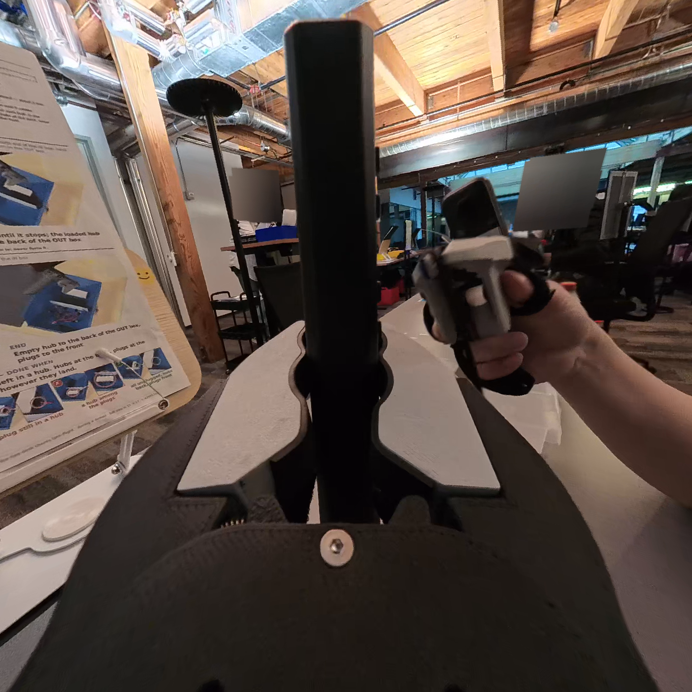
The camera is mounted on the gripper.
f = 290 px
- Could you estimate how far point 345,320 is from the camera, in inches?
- 3.5 inches
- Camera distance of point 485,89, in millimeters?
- 4775 millimeters
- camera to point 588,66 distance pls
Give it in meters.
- 4.127 meters
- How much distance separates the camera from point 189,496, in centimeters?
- 6.2 centimeters
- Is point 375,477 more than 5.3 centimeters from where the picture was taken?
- yep
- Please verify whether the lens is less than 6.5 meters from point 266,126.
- yep
